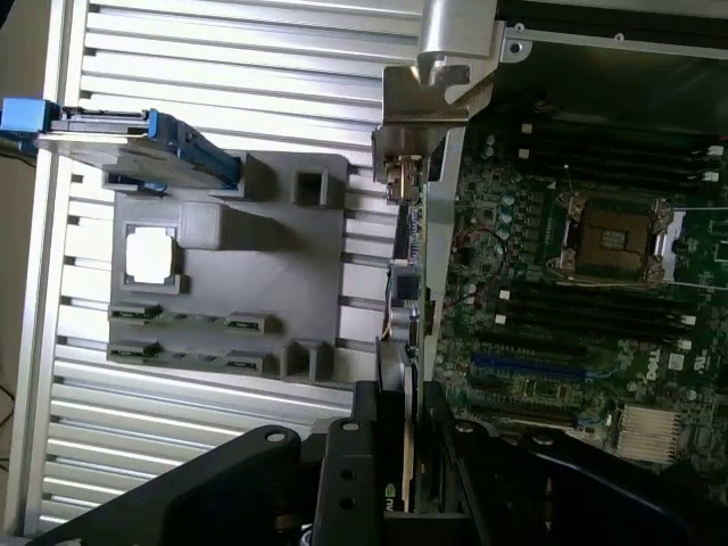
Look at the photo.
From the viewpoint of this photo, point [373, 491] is 8.1cm away.
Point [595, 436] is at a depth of 37.8cm.
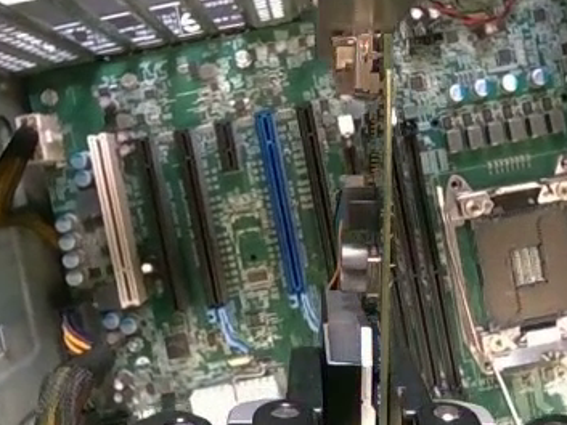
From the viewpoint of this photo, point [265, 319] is 32.3cm away.
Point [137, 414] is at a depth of 32.8cm.
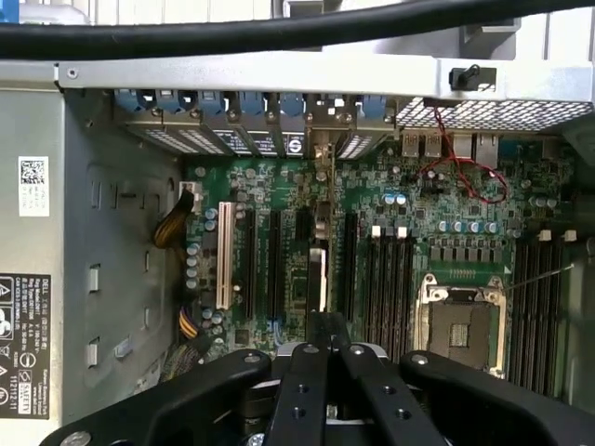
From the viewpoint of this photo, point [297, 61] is 14.9cm away.
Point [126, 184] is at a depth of 21.5cm.
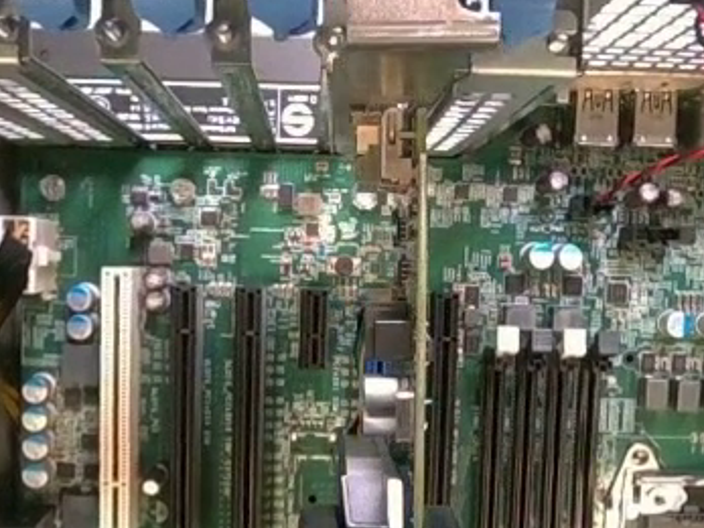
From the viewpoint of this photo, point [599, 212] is 24.7cm away.
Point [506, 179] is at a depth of 26.2cm.
